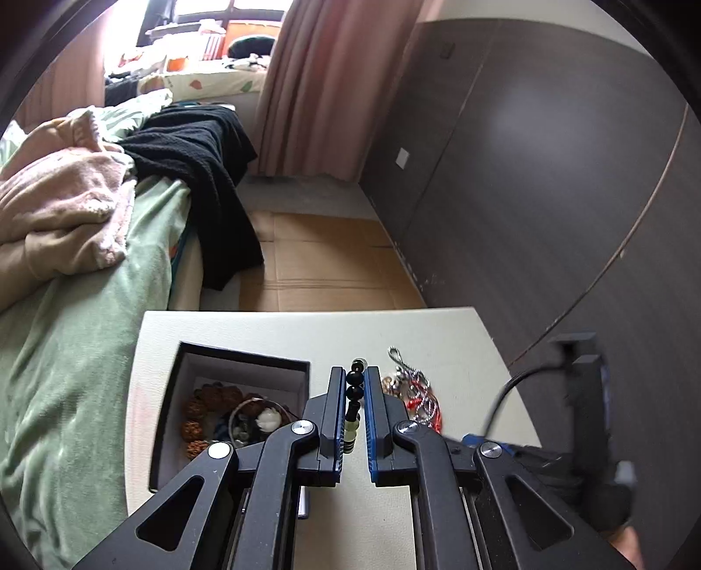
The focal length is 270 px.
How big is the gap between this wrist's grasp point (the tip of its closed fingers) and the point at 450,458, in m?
0.074

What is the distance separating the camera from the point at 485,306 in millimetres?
749

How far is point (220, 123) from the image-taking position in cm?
70.5

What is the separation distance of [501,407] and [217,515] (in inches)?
12.68

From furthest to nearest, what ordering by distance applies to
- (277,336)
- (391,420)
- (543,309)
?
(543,309)
(277,336)
(391,420)

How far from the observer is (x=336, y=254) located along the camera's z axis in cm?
108.8

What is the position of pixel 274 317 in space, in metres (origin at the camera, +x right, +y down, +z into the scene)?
(-0.083, 0.014, 0.279)

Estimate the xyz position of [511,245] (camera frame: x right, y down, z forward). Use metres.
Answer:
(0.443, -0.165, 0.646)

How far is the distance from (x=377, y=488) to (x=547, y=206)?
70.6cm

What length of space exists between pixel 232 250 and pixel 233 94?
39.66 inches

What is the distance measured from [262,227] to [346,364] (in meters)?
0.983

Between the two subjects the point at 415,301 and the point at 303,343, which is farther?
the point at 415,301

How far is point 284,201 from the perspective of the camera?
1.272 metres

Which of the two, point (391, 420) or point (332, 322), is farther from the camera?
point (332, 322)

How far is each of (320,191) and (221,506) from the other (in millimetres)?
1552

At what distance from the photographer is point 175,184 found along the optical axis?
1.316ft

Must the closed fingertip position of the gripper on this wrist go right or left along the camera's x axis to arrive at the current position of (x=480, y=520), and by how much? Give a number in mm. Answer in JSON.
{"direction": "right", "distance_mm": 34}

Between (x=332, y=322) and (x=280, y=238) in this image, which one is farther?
(x=280, y=238)

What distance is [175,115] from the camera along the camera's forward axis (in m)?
0.627

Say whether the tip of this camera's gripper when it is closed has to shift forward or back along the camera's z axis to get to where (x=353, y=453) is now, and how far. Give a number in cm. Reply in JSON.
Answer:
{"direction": "forward", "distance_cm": 7.9}

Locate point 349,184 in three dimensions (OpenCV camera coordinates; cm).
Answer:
(-1.8, -75.8, 158.3)

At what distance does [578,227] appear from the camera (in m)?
0.445

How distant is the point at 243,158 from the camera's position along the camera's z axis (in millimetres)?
898

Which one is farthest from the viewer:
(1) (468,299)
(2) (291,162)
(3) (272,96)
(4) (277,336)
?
(2) (291,162)

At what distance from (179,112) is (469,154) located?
41.07 inches

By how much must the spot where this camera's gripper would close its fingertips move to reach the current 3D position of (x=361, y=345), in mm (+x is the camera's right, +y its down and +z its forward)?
(10, 9, 158)

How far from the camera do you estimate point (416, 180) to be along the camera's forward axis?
1.052 meters
